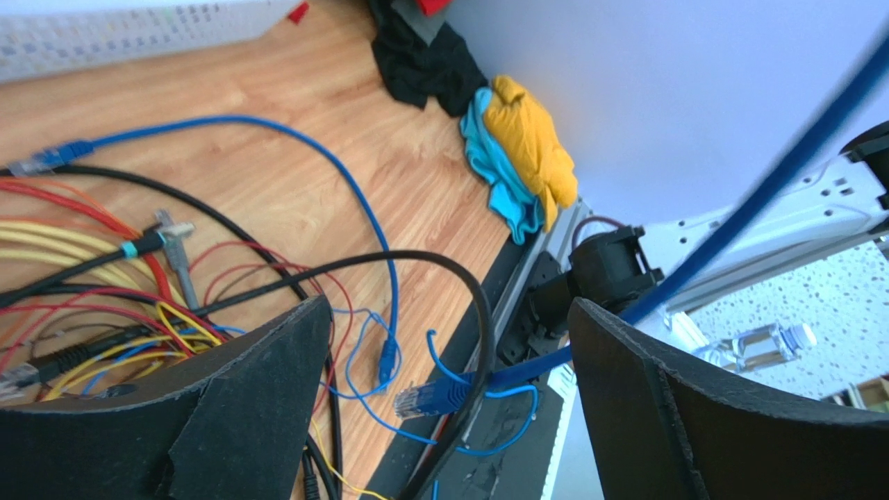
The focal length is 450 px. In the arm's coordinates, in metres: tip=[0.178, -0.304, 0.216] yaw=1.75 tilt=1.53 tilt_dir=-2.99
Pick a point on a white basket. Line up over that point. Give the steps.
White basket: at (63, 35)
Spot straight below the gripper: (244, 440)
Offset right in the image ≈ -0.179 m
Offset up in the image ≈ 0.186 m
Image right, in the arm's axes = (cos(yaw), sin(yaw)) = (cos(1.75), sin(1.75)) = (-0.178, 0.984)
Image up, in the arm's axes = (-sin(yaw), cos(yaw)) = (-0.984, -0.178)
Move = offset right × image right + offset up × image up = -0.179 × (-0.178, 0.984) + 0.186 × (-0.984, -0.178) = (-0.151, -0.209) m
Target = tip + move = (0.178, -0.304) + (-0.151, -0.209) = (0.027, -0.513) m
Distance to move = √((-0.151)² + (-0.209)²) = 0.258 m
Lined up to begin with (within 0.02 m)? 0.258 ≥ 0.02, so no
